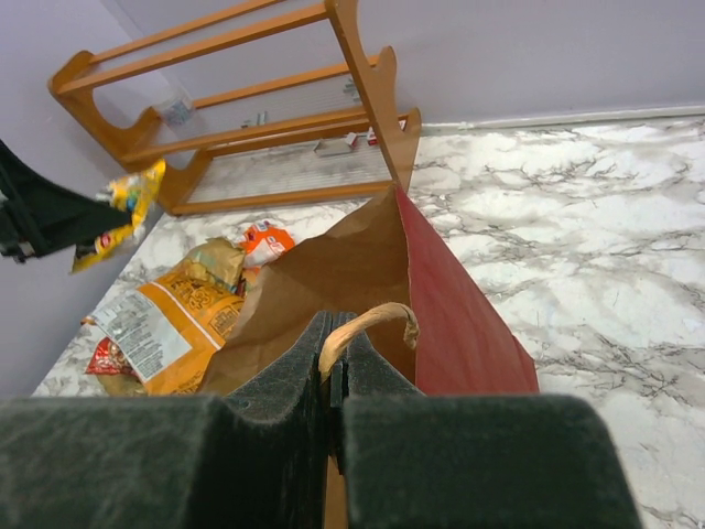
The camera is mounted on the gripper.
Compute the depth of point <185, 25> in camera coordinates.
621 millimetres
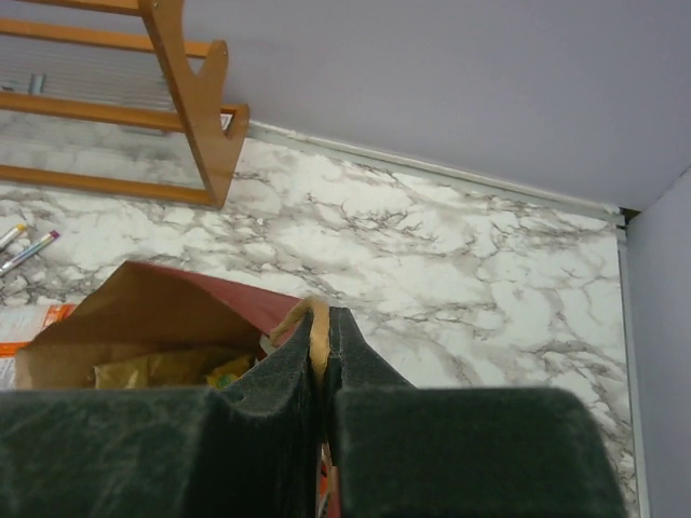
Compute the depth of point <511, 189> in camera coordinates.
657 millimetres
